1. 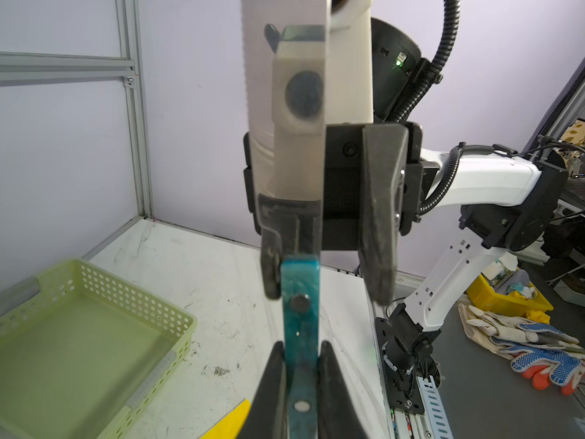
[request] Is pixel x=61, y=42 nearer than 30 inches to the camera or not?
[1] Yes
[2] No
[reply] 1
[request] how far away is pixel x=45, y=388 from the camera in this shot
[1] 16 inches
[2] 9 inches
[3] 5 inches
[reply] 1
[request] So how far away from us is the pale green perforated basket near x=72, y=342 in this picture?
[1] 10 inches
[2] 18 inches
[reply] 2
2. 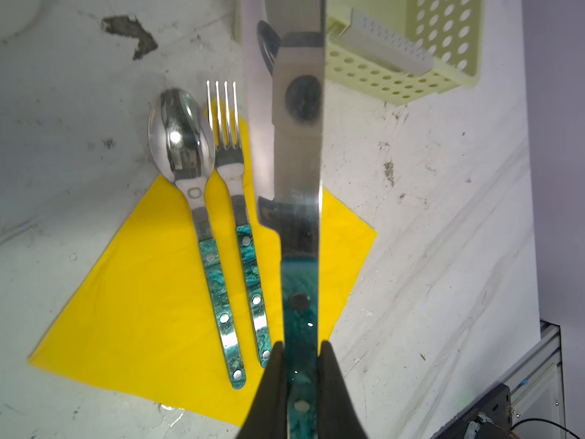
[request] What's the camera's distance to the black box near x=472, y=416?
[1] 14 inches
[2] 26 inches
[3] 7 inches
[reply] 1
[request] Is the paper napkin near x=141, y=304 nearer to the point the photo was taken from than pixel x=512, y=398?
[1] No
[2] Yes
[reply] 2
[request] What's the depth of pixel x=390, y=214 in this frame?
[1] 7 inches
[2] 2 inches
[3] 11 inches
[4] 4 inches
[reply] 3
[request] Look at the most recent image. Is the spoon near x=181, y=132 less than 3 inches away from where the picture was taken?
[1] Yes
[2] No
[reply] 2
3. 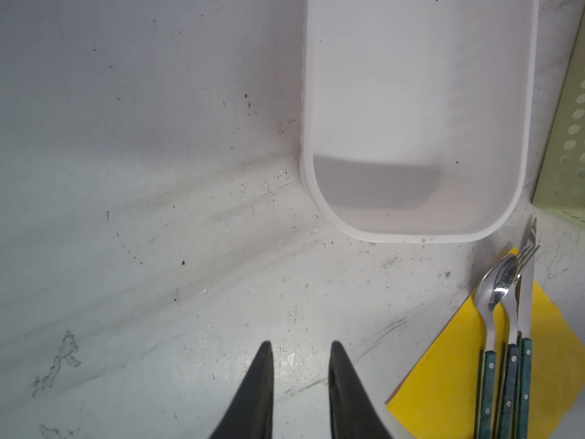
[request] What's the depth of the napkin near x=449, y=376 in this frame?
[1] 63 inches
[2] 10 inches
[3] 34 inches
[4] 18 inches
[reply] 2
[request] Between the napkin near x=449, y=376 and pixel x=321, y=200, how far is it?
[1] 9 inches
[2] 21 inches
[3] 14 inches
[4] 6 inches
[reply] 1
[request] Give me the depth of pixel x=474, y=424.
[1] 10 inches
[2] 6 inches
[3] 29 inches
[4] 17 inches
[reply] 1
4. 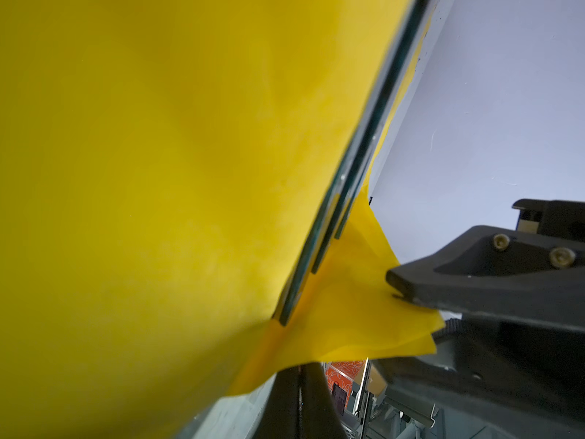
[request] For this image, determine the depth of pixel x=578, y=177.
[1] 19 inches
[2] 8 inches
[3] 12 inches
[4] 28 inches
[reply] 1
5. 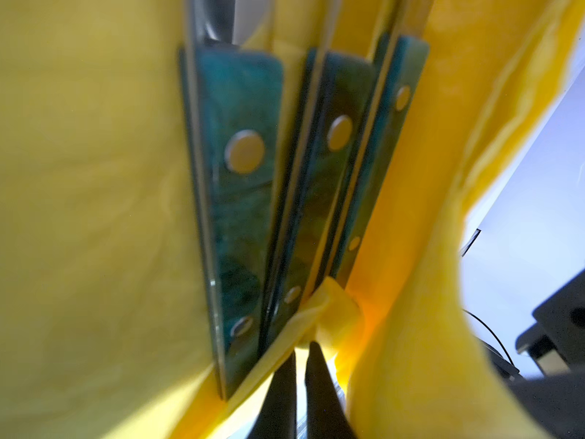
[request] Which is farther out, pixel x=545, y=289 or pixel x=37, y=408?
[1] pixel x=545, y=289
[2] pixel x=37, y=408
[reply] 1
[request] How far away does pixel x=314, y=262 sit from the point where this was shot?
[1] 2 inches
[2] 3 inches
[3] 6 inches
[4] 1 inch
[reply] 2
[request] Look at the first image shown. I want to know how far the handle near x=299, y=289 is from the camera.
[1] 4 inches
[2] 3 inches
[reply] 2
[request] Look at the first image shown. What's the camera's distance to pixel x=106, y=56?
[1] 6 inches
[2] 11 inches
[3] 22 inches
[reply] 3
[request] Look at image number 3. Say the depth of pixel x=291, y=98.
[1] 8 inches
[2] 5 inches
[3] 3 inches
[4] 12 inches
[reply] 1
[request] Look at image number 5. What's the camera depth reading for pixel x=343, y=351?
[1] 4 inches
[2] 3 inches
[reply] 1
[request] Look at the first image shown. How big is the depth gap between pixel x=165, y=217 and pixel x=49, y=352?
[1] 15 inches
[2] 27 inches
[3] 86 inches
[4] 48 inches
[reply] 1
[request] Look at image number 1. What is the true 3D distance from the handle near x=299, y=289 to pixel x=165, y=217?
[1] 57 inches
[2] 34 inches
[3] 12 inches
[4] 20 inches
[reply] 2
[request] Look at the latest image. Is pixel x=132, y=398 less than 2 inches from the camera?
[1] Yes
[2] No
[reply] 2
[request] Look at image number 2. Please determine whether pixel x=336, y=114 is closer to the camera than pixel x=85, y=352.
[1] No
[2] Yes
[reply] 1
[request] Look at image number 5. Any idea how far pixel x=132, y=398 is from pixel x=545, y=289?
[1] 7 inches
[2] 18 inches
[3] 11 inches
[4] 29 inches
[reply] 4
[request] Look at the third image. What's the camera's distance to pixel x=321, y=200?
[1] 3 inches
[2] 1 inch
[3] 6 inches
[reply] 3
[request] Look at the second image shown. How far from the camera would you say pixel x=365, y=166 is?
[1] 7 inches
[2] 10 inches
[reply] 2
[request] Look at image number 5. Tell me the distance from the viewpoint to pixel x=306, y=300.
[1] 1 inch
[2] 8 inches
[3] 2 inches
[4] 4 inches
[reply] 4
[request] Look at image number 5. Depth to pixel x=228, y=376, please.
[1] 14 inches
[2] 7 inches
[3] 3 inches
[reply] 3
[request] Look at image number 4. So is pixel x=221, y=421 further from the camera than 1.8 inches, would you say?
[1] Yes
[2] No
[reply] 1
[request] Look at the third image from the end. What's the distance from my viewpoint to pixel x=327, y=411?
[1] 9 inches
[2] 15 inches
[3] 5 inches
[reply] 1
